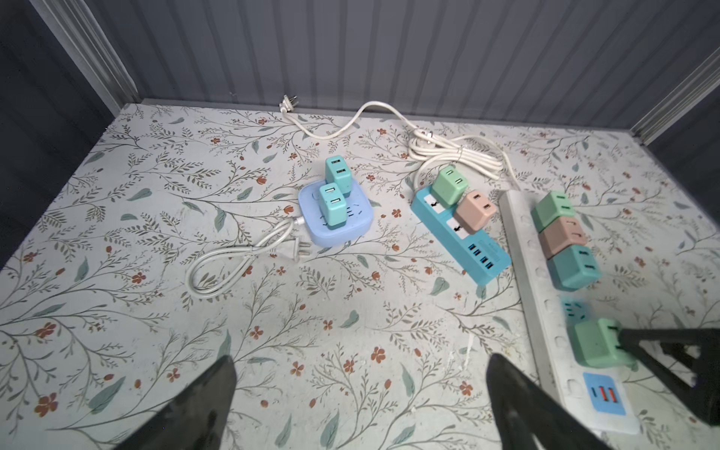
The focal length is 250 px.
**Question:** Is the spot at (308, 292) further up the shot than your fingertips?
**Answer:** yes

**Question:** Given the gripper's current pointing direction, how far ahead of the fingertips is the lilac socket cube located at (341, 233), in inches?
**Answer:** 9.7 in

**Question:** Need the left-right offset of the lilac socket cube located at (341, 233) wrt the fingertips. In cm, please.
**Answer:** 2.3 cm to the left

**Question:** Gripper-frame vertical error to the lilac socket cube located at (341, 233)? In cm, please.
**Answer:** 7.8 cm down

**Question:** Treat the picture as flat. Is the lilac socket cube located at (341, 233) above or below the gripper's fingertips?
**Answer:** above

